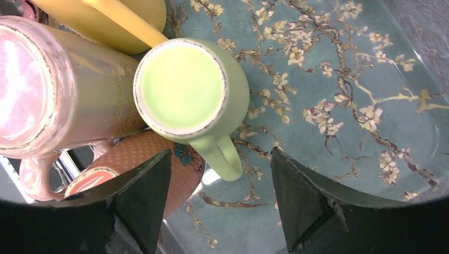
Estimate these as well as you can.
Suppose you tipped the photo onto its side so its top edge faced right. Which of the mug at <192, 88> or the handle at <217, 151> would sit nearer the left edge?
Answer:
The handle
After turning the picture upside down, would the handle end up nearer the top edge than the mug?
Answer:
Yes
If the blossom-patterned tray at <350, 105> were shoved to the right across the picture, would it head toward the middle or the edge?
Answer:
The edge
